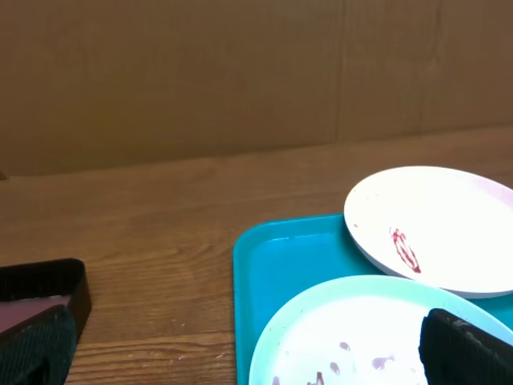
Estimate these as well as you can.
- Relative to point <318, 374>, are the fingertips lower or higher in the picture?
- Higher.
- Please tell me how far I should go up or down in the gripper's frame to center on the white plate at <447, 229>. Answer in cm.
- Down by 11.7 cm.
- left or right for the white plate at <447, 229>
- Right.
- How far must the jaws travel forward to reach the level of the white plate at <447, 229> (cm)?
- 24.4 cm.
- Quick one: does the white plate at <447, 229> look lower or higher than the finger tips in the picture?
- Higher.
